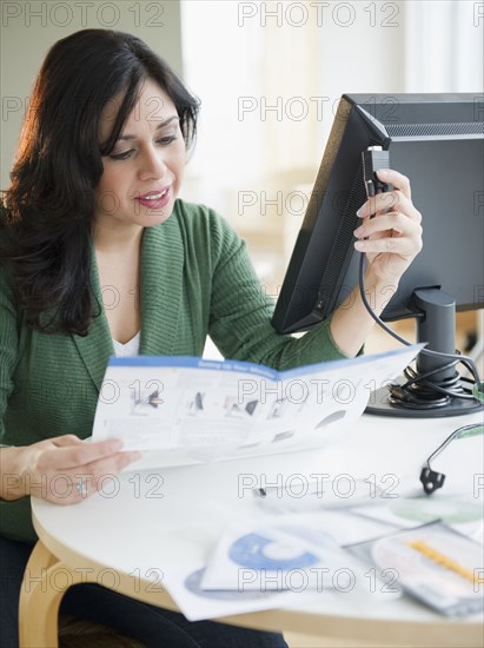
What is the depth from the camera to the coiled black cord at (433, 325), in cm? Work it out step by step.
Opposite edges: (361, 254), (481, 408)
Actual span across the view ≈ 28.9 cm
Span in pixels = √((481 - 361)² + (408 - 254)²) = 195 px
Focal length ≈ 930 px
Distance = focal length · actual span / span in pixels = 930 · 28.9 / 195 = 137.8 cm
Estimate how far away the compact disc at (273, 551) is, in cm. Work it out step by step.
Opposite edges: (230, 547), (319, 561)
Actual span across the view ≈ 8.5 cm
Span in pixels = √((319 - 230)² + (561 - 547)²) = 90 px
Distance = focal length · actual span / span in pixels = 930 · 8.5 / 90 = 87.8 cm
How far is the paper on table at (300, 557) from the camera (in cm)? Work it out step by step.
Opposite edges: (199, 583), (398, 593)
Actual span across the view ≈ 18.6 cm
Span in pixels = √((398 - 199)² + (593 - 583)²) = 199 px
Distance = focal length · actual span / span in pixels = 930 · 18.6 / 199 = 86.9 cm
